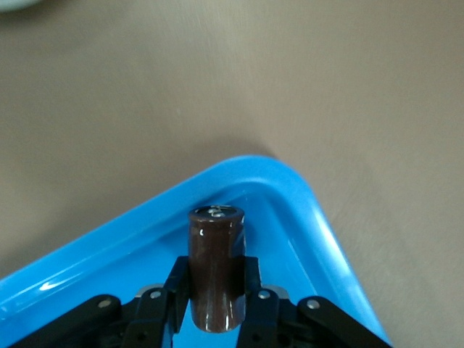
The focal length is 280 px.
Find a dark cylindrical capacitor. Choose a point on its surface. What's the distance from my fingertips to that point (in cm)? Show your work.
Where the fingertips would meet: pixel (216, 283), depth ≈ 16.4 cm
Dark cylindrical capacitor: pixel (216, 237), depth ≈ 13.8 cm
Forward = object depth - fingertip depth = 13.8 - 16.4 = -2.6 cm
Right of the fingertips ≈ 0.2 cm
Down from the fingertips ≈ -3.3 cm
Straight-line distance = sqrt(forward^2 + right^2 + down^2) = sqrt((-2.6)^2 + 0.2^2 + (-3.3)^2) = 4.2 cm
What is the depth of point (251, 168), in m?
0.149
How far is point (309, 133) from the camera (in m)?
0.170
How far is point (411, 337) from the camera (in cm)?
17.9
